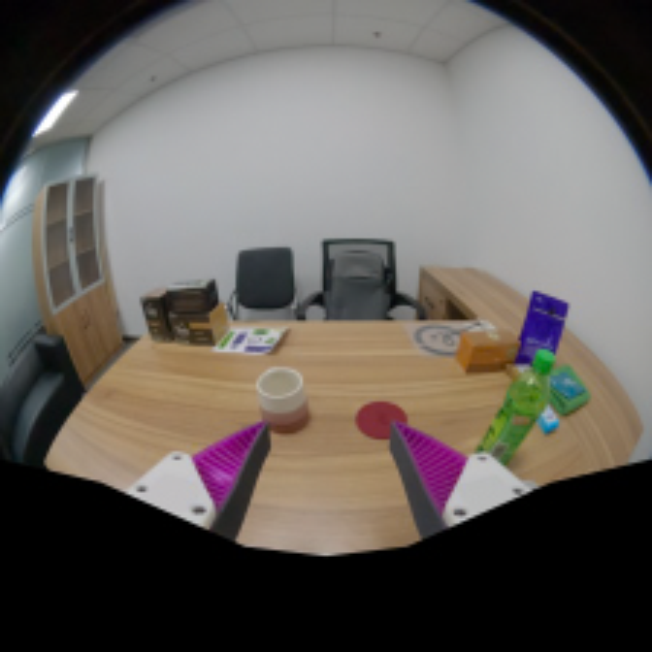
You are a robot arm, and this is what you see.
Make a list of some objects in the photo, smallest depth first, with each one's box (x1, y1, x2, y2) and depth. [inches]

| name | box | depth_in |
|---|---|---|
| green plastic bottle | [477, 349, 556, 466] | 7.8 |
| ceramic cup | [256, 367, 309, 434] | 14.0 |
| red round coaster | [355, 402, 408, 440] | 15.8 |
| orange-brown box | [457, 329, 521, 373] | 18.6 |
| dark brown box | [166, 279, 218, 314] | 22.7 |
| dark brown box | [140, 288, 175, 341] | 23.6 |
| dark brown box | [169, 303, 230, 346] | 24.0 |
| wooden cabinet | [419, 268, 477, 320] | 44.0 |
| black office chair | [297, 239, 428, 320] | 48.8 |
| black office chair | [227, 247, 297, 320] | 59.9 |

